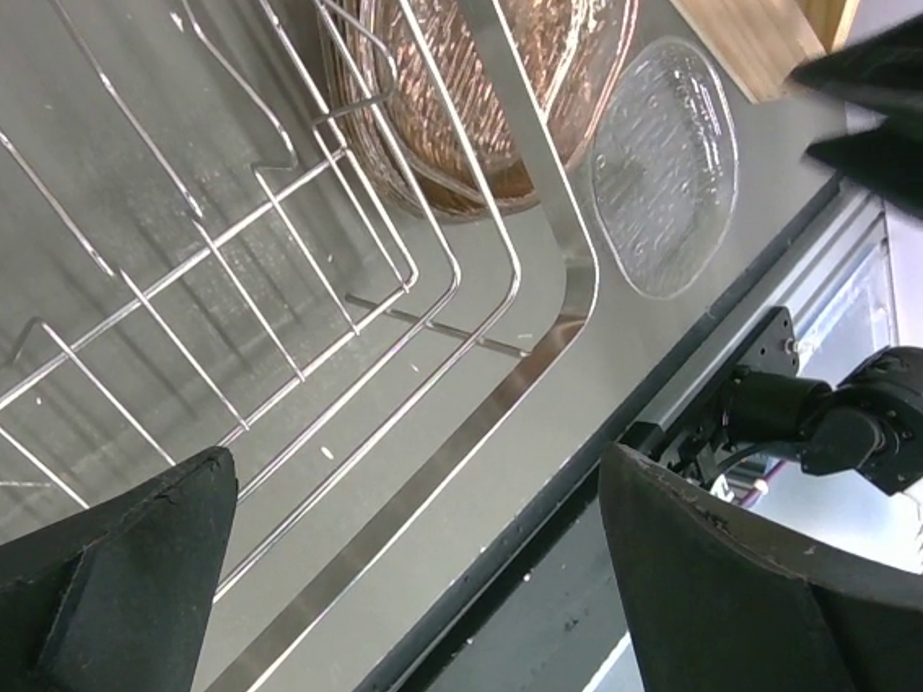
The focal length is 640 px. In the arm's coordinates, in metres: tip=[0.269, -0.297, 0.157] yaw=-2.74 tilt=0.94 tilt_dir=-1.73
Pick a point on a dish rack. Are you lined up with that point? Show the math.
Dish rack: at (212, 279)
Spot straight below the gripper: (219, 393)
Gap right in the picture ≈ -0.002 m
Gap up in the picture ≈ 0.046 m
Picture right, in the arm's axes = (cos(yaw), sin(yaw)) = (cos(-2.74), sin(-2.74)) = (-0.920, -0.391)
Picture up, in the arm's axes = (-sin(yaw), cos(yaw)) = (0.391, -0.920)
Move = gap right × picture right + gap up × picture up = -0.002 × (-0.920, -0.391) + 0.046 × (0.391, -0.920) = (0.020, -0.042) m
Goal = tip + move = (0.269, -0.297) + (0.020, -0.042) = (0.289, -0.339) m
Distance to move = √(0.020² + (-0.042)²) = 0.047 m
Lined up (within 0.02 m)? 0.047 ≥ 0.02, so no
